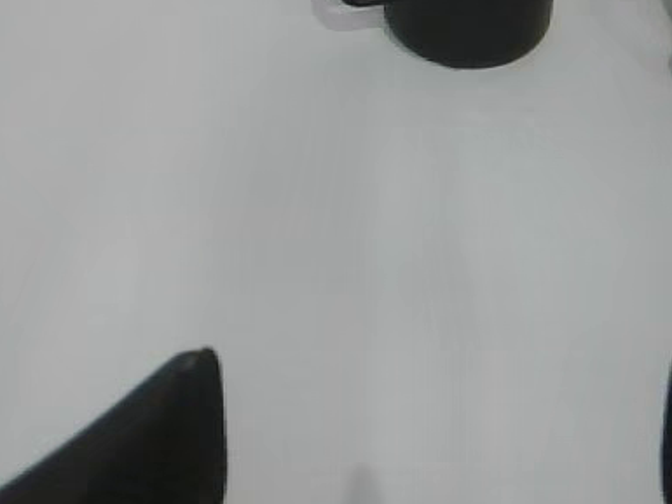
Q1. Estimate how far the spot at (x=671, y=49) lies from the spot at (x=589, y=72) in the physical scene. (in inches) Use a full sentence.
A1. Between the spot at (x=589, y=72) and the spot at (x=671, y=49), the distance is 2.0in.

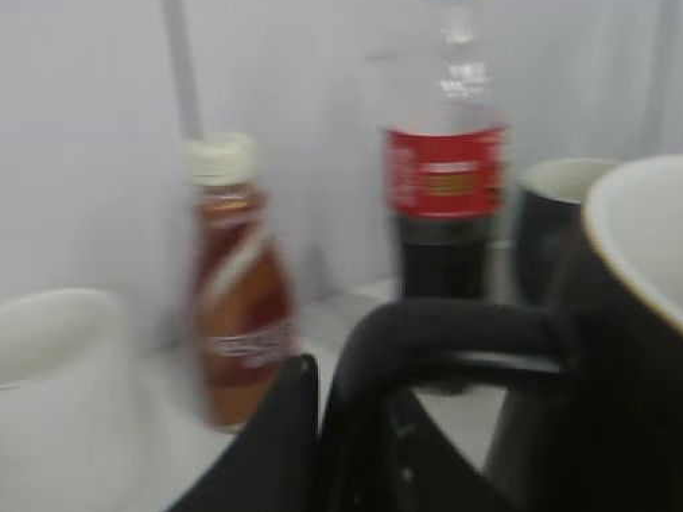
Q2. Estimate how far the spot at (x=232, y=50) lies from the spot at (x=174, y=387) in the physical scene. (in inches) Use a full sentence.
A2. Between the spot at (x=174, y=387) and the spot at (x=232, y=50), the distance is 8.2in.

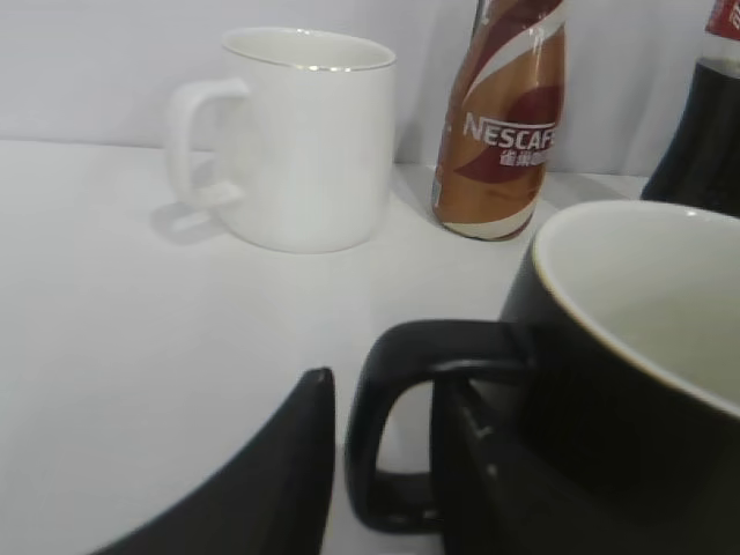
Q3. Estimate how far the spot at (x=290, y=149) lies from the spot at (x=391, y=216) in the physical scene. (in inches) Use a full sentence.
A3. Between the spot at (x=391, y=216) and the spot at (x=290, y=149), the distance is 3.5in.

